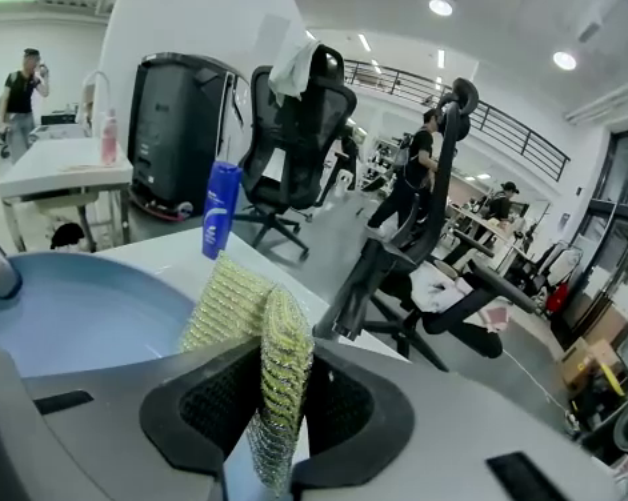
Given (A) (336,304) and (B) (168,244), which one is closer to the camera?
(A) (336,304)

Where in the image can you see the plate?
(70, 315)

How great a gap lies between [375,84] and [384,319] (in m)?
5.964

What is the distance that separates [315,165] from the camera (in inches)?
40.09

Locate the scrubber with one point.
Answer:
(258,329)

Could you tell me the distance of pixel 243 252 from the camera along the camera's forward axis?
40.0cm

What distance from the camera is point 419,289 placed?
1.955ft

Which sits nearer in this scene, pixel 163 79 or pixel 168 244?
pixel 168 244

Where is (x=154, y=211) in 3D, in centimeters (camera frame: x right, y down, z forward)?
(-103.0, -25.2, 104.2)

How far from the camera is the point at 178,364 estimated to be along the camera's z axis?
0.062 metres

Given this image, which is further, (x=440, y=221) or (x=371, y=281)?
(x=440, y=221)

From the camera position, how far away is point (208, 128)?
1.029 meters

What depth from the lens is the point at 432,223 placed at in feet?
2.016

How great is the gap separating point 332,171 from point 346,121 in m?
0.406

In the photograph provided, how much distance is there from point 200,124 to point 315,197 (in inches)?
32.97

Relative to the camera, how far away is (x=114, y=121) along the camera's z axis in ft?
1.322

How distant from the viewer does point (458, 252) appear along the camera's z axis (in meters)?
0.971

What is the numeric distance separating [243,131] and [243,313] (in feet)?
5.259

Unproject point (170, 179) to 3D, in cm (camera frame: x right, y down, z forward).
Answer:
(-87.1, -43.9, 99.4)
